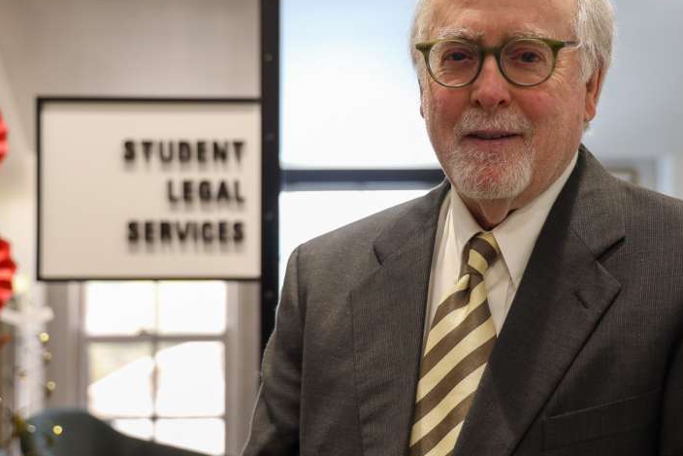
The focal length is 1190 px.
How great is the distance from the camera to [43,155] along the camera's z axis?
251 cm

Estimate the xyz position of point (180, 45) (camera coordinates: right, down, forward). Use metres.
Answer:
(-0.33, -0.38, 2.49)

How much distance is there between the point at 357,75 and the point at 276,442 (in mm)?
3956

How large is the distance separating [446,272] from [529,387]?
8.5 inches

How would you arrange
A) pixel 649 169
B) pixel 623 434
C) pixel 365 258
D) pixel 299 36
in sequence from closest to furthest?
1. pixel 623 434
2. pixel 365 258
3. pixel 299 36
4. pixel 649 169

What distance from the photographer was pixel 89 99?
8.19 ft

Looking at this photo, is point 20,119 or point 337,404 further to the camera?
point 20,119

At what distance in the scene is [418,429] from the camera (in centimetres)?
129

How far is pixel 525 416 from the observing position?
1.21 meters

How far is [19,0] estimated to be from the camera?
8.23 feet

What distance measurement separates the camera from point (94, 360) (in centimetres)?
240

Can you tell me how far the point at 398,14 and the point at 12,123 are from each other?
2.56 m

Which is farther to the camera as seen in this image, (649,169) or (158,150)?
(649,169)

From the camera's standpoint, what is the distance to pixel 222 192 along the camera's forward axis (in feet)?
8.12

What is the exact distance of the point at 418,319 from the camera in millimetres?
1335

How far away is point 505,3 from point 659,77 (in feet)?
13.1

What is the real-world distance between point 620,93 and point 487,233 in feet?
13.2

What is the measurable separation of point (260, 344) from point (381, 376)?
118cm

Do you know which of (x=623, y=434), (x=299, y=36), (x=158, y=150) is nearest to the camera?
(x=623, y=434)

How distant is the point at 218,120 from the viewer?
2.48 metres

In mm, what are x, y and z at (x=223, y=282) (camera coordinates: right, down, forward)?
(-242, 112, 2481)

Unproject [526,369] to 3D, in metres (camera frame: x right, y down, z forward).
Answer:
(0.19, 0.15, 1.23)
